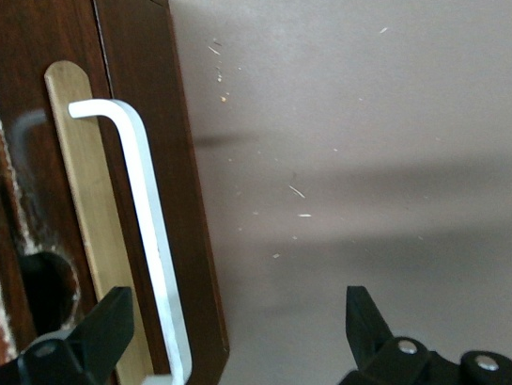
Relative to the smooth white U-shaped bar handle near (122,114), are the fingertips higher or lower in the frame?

lower

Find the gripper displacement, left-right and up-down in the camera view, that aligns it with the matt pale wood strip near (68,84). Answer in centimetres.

left: 8.6 cm and up: 10.0 cm

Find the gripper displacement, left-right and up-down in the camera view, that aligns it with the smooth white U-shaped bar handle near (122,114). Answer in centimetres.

left: 5.7 cm and up: 8.4 cm

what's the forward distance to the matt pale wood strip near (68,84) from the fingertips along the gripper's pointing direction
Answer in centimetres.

2.4 cm

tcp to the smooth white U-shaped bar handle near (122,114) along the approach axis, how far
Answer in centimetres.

1.9 cm

